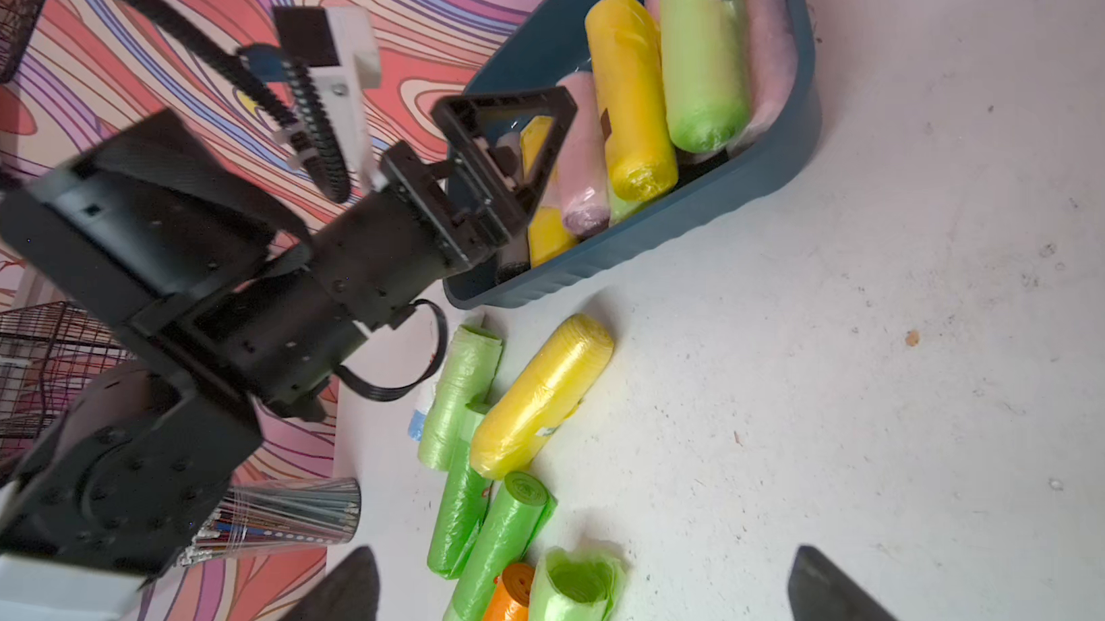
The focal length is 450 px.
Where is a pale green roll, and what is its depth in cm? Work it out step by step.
Position in the image: (701, 1)
Opposite edges: (662, 32), (746, 28)
Apparent span = √((746 − 662)² + (32 − 28)²) = 84 px
True span ≈ 4.9 cm
Depth = focal length × true span ÷ apparent span = 450 × 4.9 ÷ 84 = 26.2 cm
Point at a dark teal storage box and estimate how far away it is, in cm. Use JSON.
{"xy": [544, 51], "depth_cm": 45.3}
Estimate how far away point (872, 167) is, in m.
0.268
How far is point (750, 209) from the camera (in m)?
0.318
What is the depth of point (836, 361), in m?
0.262
